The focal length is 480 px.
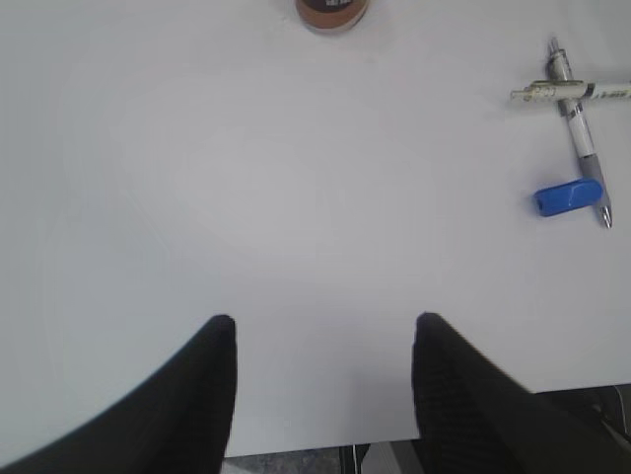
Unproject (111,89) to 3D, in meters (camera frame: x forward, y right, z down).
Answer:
(0.381, -0.159, -0.102)

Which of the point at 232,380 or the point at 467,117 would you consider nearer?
the point at 232,380

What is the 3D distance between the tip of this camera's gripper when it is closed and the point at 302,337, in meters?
0.249

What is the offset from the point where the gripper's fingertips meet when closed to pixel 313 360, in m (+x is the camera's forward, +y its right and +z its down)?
(0.241, -0.004, 0.072)

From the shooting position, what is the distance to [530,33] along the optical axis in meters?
0.382

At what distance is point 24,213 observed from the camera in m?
0.374

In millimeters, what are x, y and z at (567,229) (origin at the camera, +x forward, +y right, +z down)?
(369, 189, 7)

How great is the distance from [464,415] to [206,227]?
12.07 inches

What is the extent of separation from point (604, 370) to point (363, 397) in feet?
0.586

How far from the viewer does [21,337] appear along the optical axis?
36.6cm

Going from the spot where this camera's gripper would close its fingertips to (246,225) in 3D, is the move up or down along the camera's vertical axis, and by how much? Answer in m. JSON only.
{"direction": "up", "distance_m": 0.028}

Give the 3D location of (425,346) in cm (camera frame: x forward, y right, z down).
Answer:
(10.9, 2.4, 2.8)

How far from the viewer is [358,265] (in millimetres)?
367

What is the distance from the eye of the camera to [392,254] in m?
0.368

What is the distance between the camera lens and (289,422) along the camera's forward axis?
358 millimetres

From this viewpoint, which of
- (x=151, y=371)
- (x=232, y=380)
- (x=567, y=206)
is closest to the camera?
(x=232, y=380)

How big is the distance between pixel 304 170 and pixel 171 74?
0.129 meters

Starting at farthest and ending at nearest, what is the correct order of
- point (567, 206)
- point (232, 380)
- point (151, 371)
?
point (151, 371)
point (567, 206)
point (232, 380)

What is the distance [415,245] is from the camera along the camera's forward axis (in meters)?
0.368

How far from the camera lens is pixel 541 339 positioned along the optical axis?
362mm

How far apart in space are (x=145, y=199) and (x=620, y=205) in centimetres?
36.1

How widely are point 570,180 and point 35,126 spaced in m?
0.412

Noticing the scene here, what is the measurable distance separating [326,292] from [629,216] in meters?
0.235

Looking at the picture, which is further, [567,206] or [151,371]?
[151,371]

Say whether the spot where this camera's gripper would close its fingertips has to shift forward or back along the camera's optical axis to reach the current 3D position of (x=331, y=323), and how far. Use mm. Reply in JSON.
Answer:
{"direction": "forward", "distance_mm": 243}

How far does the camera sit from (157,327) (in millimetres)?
365
